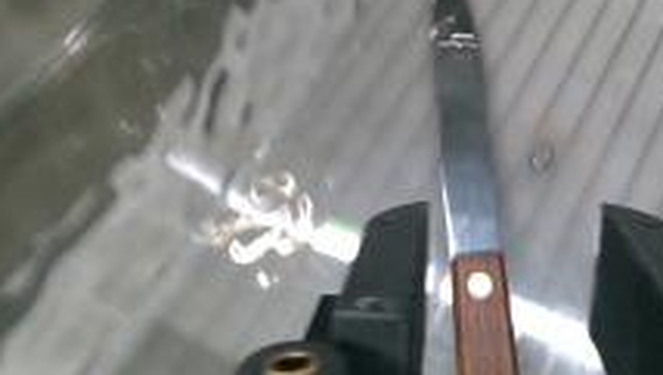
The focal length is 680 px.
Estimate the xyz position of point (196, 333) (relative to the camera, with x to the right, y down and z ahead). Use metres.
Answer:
(-0.034, 0.038, 0.184)

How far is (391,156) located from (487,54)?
4.6 cm

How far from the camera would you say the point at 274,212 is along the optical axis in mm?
195

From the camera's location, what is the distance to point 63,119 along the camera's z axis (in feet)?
0.452

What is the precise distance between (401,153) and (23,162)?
0.098m

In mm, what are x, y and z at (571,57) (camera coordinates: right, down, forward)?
(74, -40, 199)

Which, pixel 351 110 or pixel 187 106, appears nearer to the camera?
pixel 187 106

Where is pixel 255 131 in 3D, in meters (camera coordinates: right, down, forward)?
(-0.020, -0.016, 0.197)

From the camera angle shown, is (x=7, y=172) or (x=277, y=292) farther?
(x=277, y=292)

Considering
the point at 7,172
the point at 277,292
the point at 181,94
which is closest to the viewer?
the point at 7,172

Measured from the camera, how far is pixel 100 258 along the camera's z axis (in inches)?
6.66

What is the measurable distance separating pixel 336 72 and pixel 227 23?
0.053 metres

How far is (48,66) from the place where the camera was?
5.14 inches

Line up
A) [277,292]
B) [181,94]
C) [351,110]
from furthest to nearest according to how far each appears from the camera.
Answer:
[351,110] > [277,292] > [181,94]

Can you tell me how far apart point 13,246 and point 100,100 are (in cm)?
3.3

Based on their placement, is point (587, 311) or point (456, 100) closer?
point (587, 311)

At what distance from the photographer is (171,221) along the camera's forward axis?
18.4 cm

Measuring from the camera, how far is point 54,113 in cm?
13.5

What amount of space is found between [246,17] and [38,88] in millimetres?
56

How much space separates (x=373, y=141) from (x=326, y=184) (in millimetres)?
19

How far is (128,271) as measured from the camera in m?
0.180

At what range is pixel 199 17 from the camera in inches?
6.16

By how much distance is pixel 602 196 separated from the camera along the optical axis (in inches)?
6.98
